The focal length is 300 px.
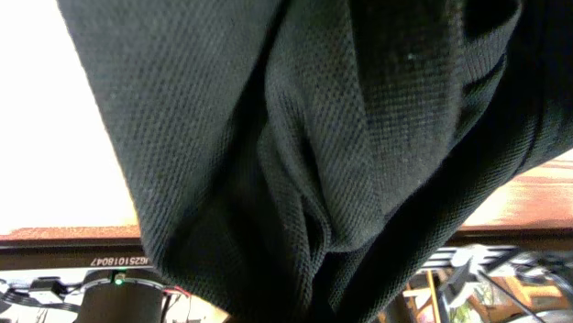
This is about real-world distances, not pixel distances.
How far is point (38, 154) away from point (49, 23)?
0.088m

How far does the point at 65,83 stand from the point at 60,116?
2.3 cm

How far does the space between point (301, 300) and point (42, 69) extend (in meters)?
0.153

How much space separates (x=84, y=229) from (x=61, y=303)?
0.089 meters

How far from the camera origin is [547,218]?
1.024 ft

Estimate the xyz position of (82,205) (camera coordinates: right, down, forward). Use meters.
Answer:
(-0.147, 0.031, 0.213)

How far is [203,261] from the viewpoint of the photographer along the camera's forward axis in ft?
0.262

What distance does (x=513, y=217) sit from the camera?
303 millimetres

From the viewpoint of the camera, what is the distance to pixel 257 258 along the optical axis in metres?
0.081

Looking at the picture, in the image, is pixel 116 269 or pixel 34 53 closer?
pixel 34 53

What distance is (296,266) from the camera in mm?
75

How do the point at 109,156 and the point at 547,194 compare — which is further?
the point at 547,194

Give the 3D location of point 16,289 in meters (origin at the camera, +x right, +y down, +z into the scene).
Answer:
(-0.217, 0.103, 0.238)

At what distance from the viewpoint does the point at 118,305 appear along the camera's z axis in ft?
0.744

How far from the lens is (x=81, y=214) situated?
0.221 meters

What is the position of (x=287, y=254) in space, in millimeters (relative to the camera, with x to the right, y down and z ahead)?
(0, 24, 76)

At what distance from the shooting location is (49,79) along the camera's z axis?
0.139 meters

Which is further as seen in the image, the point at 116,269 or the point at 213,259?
the point at 116,269

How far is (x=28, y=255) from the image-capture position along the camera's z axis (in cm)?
23.3

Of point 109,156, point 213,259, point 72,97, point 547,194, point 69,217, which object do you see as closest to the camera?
point 213,259

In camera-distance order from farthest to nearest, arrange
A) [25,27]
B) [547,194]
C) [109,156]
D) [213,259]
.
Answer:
[547,194] → [109,156] → [25,27] → [213,259]

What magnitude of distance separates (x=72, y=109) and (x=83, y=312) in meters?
0.177

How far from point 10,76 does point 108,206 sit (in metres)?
0.108
